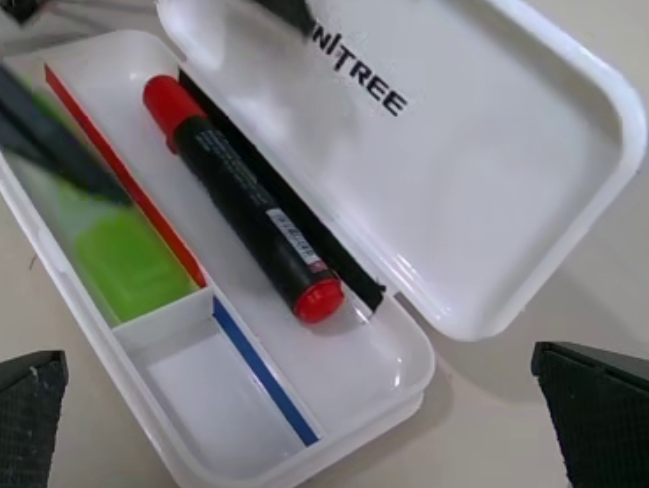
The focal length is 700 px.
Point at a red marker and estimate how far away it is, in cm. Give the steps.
Pixel: (269, 235)
Edge pixels: (223, 212), (260, 183)
Apparent span = sqrt((260 - 223)^2 + (212 - 183)^2) = 47 px
True span ≈ 1.6 cm
Distance from the camera = focal length * true span / apparent span = 700 * 1.6 / 47 = 23.8 cm
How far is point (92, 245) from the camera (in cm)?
22.1
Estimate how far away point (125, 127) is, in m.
0.269
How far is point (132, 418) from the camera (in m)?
0.204
